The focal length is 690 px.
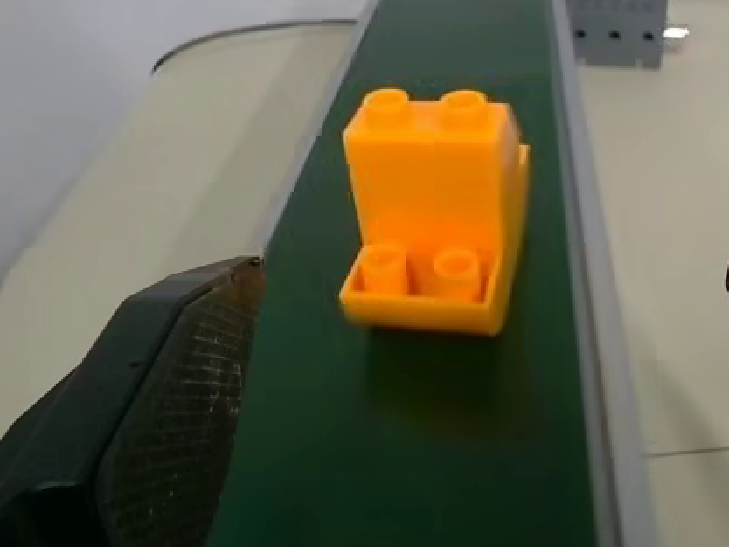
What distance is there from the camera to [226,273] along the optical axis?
0.302 ft

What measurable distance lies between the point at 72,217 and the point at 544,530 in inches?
12.71

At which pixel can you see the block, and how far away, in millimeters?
[434,215], 137 millimeters

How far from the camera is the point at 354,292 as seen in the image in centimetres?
13.5

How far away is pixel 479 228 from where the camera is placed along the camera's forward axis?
13.6 centimetres

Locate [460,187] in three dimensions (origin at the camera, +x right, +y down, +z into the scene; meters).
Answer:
(0.019, -0.017, 0.132)

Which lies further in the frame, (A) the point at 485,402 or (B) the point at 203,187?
(B) the point at 203,187

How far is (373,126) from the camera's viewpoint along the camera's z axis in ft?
0.434

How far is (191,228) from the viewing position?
34.4 cm

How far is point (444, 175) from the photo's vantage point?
0.131 meters

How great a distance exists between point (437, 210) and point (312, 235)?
0.048 metres

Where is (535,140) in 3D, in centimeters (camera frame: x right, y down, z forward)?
(5.0, -3.9, 19.6)

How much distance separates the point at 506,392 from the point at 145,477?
0.079 metres

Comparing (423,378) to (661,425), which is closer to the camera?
(423,378)

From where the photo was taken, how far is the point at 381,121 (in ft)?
0.430

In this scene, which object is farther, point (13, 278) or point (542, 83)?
point (13, 278)

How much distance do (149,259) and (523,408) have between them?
24.1cm

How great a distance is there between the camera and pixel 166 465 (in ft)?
0.233
